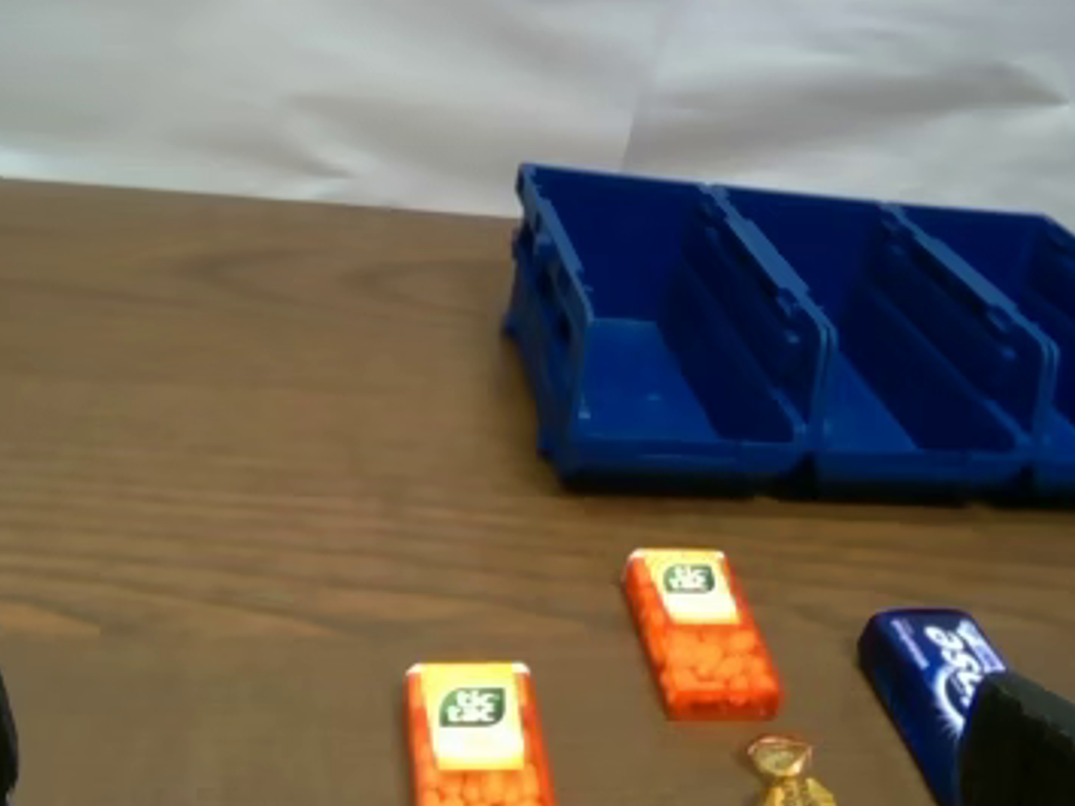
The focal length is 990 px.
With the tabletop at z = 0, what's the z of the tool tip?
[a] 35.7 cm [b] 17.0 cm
b

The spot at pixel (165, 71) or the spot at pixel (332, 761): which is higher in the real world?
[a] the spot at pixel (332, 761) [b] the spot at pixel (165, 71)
b

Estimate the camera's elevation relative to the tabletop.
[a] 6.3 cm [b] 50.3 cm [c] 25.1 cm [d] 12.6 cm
c

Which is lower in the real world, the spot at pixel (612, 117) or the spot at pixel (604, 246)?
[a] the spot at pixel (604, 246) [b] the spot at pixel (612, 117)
a

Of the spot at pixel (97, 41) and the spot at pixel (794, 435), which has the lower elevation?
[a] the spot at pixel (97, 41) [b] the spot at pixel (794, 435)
b

